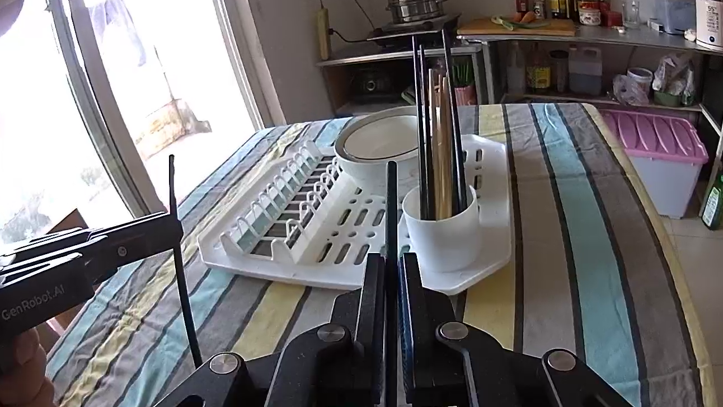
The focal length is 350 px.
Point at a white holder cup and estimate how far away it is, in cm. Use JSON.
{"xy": [446, 245], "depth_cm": 28.9}
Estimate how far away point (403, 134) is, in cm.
45.7
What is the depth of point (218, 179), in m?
0.614
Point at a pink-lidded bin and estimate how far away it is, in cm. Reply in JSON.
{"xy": [667, 154], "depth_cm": 95.4}
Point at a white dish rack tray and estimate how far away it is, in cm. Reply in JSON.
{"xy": [270, 227], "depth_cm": 43.1}
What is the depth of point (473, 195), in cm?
29.9
